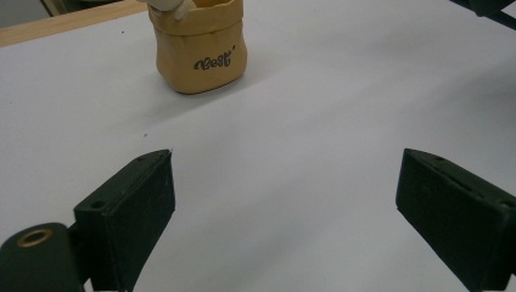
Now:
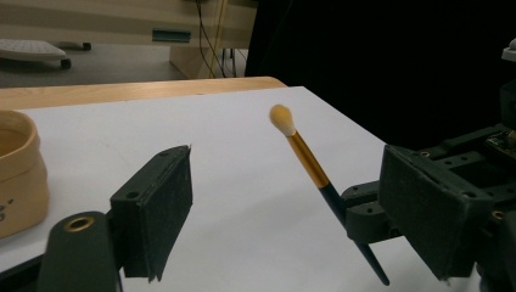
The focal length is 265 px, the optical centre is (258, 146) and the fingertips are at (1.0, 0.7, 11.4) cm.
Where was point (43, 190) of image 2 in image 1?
[244, 44]
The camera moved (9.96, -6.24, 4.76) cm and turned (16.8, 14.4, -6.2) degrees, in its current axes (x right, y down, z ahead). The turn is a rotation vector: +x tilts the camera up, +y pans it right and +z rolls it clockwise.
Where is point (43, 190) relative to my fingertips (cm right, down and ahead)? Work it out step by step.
Same point in image 1: (244, 44)
Lens distortion: small
Without the rotation = (244, 44) rotated by (-16.8, -14.4, 6.2) degrees = (185, 120)
Parallax in x = 185 - 43 = 142 px
Pixels from centre = 185 - 258 = -73 px
Depth = (focal length * move right - pixels from centre * move ahead) / parallax = (265 * 9.96 - (-73) * 4.76) / 142 = (2639.4 - (-347.48)) / 142 = 2986.88 / 142 = 21.0 cm
Right of the camera ~ -17.2 cm
Down from the camera ~ 3.6 cm
Offset = (right, down, depth) - fingertips = (-17.2, 3.6, 21.0) - (1.0, 0.7, 11.4) = (-18.2, 2.9, 9.6) cm
Between the fingers? no
